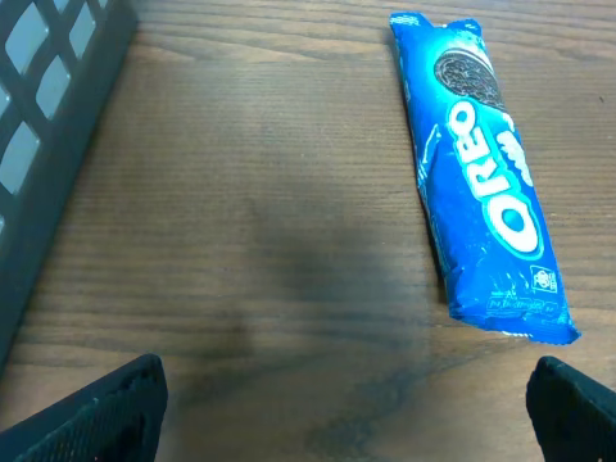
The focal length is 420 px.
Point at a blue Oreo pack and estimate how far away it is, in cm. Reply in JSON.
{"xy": [485, 216], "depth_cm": 18.3}
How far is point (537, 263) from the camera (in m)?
0.175
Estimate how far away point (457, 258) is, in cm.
17.7
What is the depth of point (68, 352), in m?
0.170
